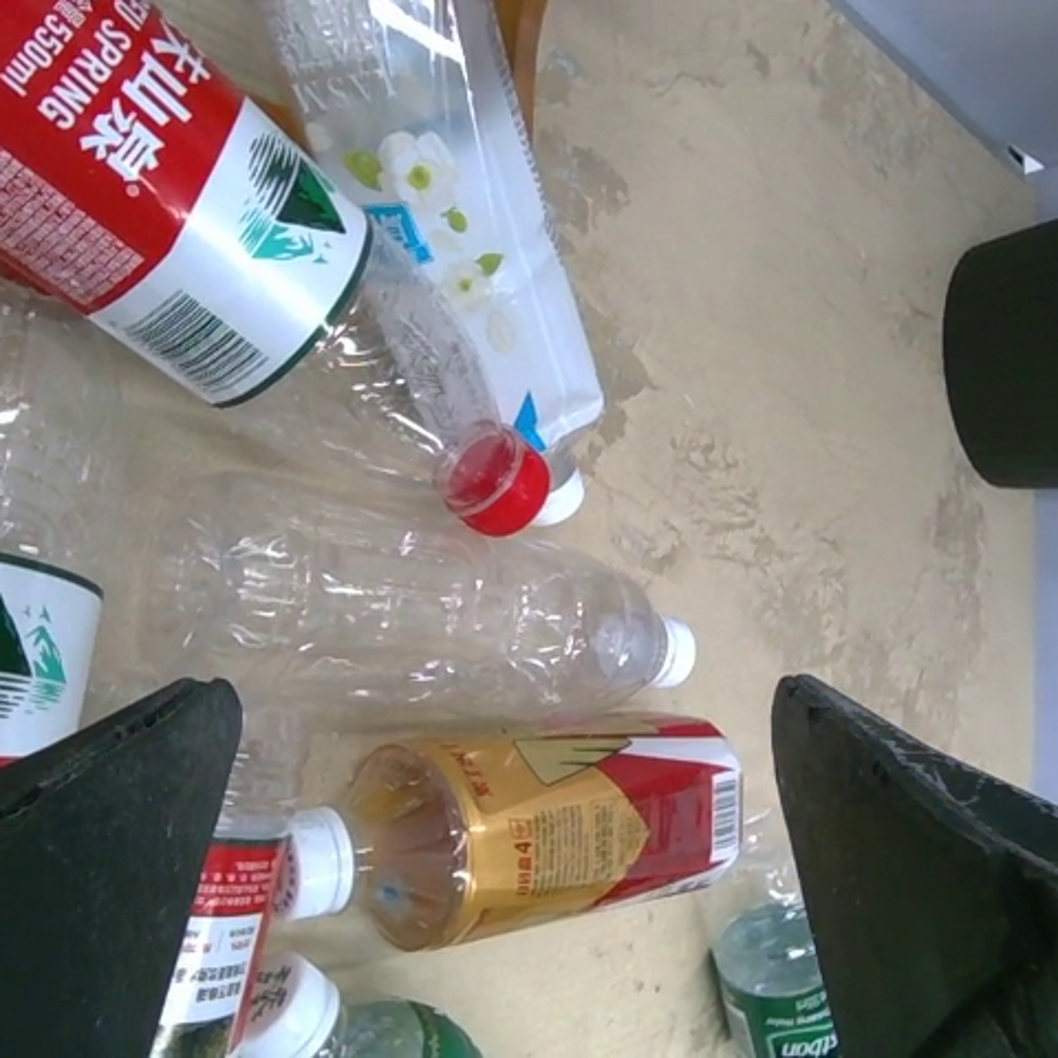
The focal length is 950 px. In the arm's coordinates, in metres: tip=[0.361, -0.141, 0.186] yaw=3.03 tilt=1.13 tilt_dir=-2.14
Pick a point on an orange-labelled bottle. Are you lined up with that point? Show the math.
Orange-labelled bottle: pixel (558, 821)
Going straight down, the gripper lands at: (109, 667)
Error right in the picture ≈ 0.119 m
Error up in the picture ≈ -0.049 m
Picture right, in the arm's axes = (cos(yaw), sin(yaw)) = (cos(3.03), sin(3.03)) = (-0.994, 0.111)
Picture up, in the arm's axes = (-sin(yaw), cos(yaw)) = (-0.111, -0.994)
Move = error right · picture right + error up · picture up = 0.119 · (-0.994, 0.111) + (-0.049) · (-0.111, -0.994) = (-0.113, 0.062) m
New position = tip + move = (0.361, -0.141) + (-0.113, 0.062) = (0.248, -0.079) m
Length of the move = √((-0.113)² + 0.062²) = 0.129 m
Lined up (within 0.02 m)? 0.129 ≥ 0.02, so no
